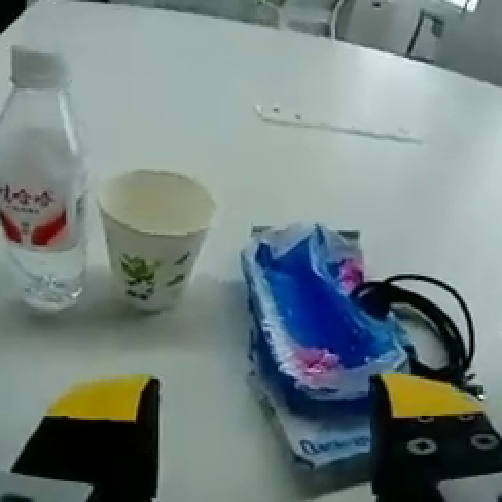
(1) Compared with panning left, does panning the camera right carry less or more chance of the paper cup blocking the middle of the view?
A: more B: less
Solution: B: less
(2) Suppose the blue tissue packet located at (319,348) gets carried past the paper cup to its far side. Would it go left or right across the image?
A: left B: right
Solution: A: left
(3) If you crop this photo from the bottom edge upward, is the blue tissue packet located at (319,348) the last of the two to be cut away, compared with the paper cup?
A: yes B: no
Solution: B: no
